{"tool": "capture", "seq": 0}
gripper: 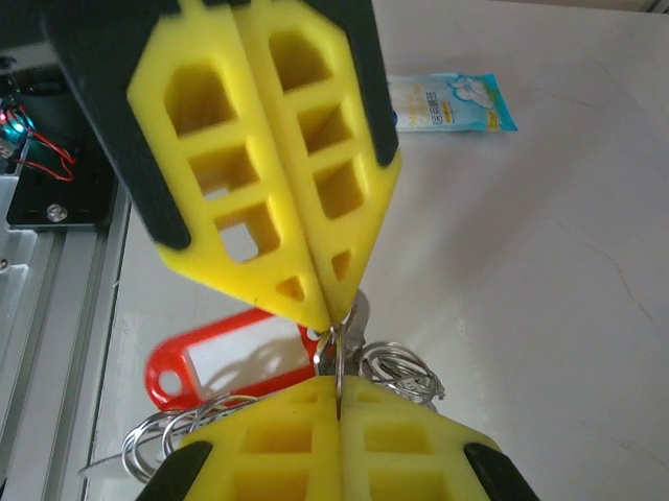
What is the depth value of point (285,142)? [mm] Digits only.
72
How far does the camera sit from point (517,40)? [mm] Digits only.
518
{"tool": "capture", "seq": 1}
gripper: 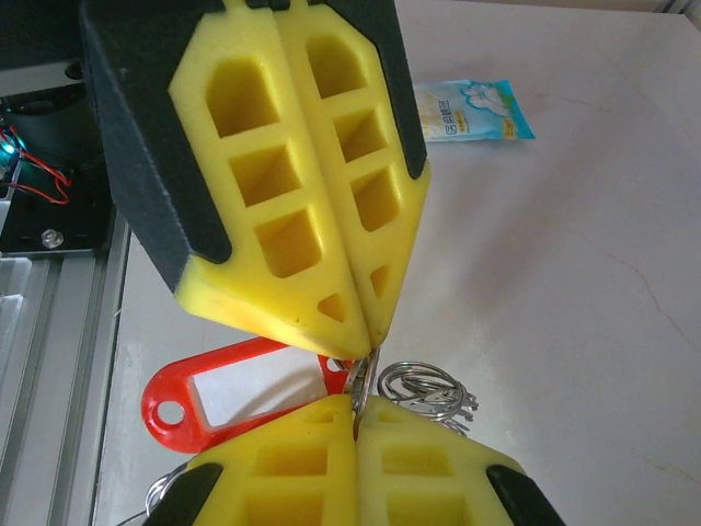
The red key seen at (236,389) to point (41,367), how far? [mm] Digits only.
242
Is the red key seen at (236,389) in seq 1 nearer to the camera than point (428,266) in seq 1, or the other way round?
red key seen at (236,389) in seq 1
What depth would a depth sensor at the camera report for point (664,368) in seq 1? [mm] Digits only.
319
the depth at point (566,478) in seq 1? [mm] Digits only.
270
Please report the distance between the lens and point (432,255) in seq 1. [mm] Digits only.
344
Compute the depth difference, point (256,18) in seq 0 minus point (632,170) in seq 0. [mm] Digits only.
-359
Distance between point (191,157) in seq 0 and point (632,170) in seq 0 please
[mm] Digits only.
496
